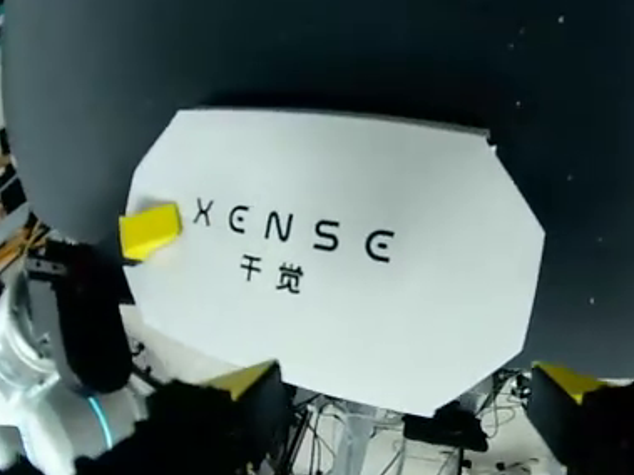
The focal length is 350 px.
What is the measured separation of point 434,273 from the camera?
166 millimetres

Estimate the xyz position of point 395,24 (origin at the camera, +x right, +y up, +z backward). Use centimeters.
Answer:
(3.8, 12.1, -16.9)

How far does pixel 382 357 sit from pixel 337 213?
0.264 feet

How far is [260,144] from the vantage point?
19.4 centimetres

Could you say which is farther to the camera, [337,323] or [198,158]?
[198,158]

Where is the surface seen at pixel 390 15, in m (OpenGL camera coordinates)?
(0.035, 0.126, -0.167)

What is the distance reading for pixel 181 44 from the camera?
0.740ft

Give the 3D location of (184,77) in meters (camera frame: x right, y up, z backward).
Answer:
(-0.109, 0.119, -0.239)

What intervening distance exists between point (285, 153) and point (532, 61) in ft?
0.484

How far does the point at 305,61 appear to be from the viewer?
20.1cm

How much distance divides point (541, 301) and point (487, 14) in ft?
0.672

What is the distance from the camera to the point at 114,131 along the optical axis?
11.72 inches

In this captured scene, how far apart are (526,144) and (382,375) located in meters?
0.157

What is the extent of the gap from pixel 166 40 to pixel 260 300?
0.210m

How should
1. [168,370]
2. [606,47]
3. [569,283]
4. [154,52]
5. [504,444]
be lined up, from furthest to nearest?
[168,370], [504,444], [154,52], [569,283], [606,47]

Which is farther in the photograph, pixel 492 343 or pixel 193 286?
pixel 193 286

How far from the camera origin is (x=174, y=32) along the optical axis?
0.730 feet

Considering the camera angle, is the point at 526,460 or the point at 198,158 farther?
the point at 526,460

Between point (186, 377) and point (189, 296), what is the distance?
8.678ft

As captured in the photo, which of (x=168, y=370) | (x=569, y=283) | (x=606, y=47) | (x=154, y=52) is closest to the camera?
(x=606, y=47)

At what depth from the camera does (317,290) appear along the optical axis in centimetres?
18.8

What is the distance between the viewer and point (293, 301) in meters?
0.192

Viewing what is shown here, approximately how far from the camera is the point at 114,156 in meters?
0.314
